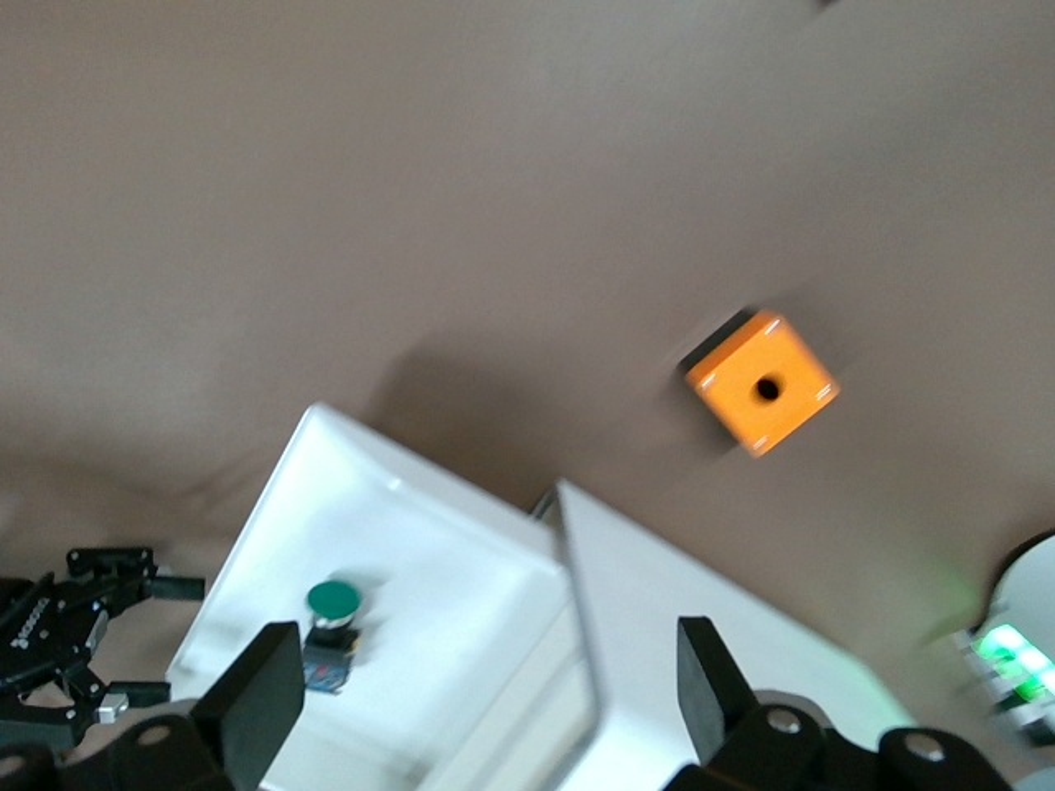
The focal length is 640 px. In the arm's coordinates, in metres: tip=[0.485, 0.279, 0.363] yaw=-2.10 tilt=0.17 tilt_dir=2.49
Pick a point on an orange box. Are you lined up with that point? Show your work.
Orange box: at (752, 371)
Going straight down, the gripper lands at: (522, 345)
Gap right in the image ≈ 0.166 m
Gap up in the image ≈ -0.008 m
Image right, in the arm's axes = (cos(yaw), sin(yaw)) = (cos(-2.10), sin(-2.10)) = (-0.505, -0.863)
Image up, in the arm's axes = (-sin(yaw), cos(yaw)) = (0.863, -0.505)
Move = gap right * image right + gap up * image up = 0.166 * (-0.505, -0.863) + (-0.008) * (0.863, -0.505) = (-0.091, -0.139) m
New position = tip + move = (0.485, 0.279) + (-0.091, -0.139) = (0.394, 0.140) m
Distance to move = sqrt((-0.091)^2 + (-0.139)^2) = 0.166 m
Lined up (within 0.02 m)? 0.166 >= 0.02, so no
